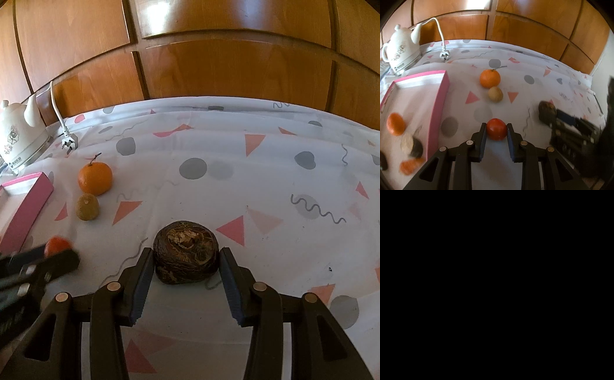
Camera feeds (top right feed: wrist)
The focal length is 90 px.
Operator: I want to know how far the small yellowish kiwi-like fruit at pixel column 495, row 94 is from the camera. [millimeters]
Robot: The small yellowish kiwi-like fruit at pixel column 495, row 94 sits about 145 mm away.
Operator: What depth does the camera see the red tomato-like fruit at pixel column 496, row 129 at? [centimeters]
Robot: 10.6 cm, roughly.
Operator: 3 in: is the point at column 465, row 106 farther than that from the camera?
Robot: Yes
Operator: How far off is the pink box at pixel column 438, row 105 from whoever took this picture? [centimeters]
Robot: Approximately 11.2 cm.
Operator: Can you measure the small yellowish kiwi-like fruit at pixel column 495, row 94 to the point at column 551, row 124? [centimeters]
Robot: Just about 10.1 cm.
